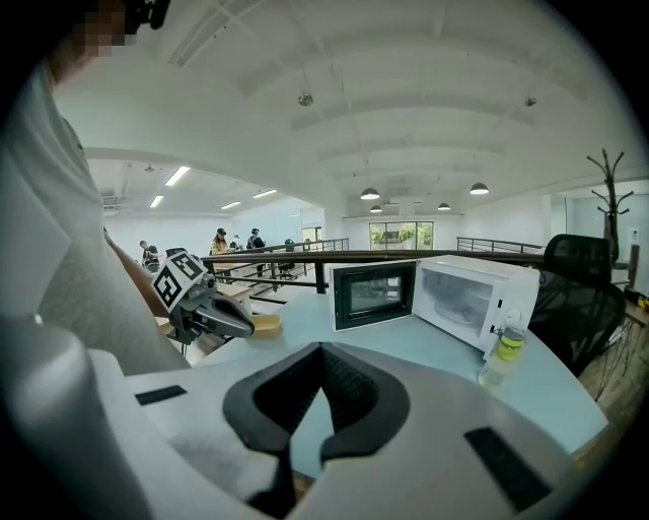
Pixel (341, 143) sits 3146 millimetres from the camera.
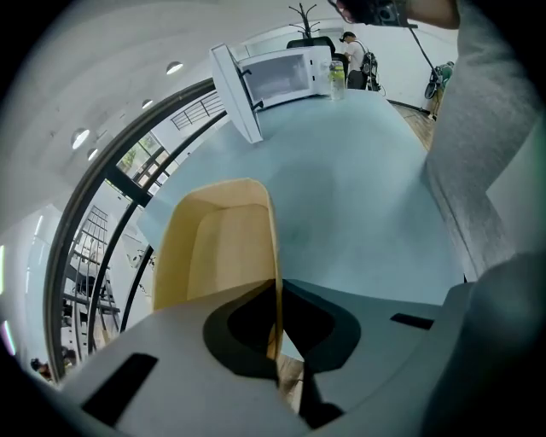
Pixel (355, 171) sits 198 millimetres from the camera.
